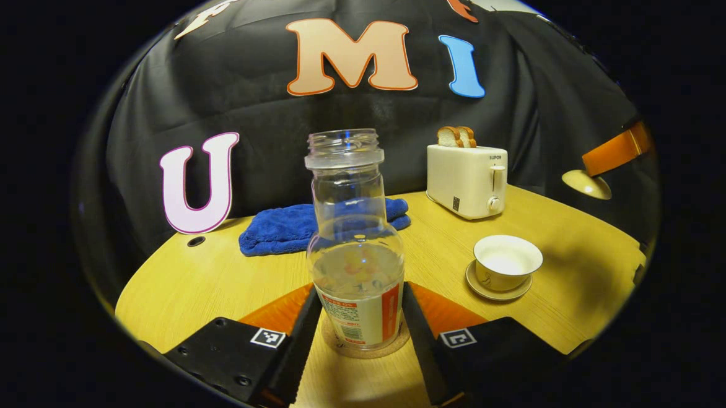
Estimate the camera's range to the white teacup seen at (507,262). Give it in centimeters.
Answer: Close to 18.4 centimeters.
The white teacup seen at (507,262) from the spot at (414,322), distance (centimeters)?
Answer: Roughly 17.0 centimeters.
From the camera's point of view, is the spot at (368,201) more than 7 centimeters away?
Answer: Yes.
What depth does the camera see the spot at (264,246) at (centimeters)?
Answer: It's roughly 31.2 centimeters from the lens.
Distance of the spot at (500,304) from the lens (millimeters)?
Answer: Around 158 millimeters.
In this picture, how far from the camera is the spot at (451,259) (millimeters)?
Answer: Approximately 264 millimeters.
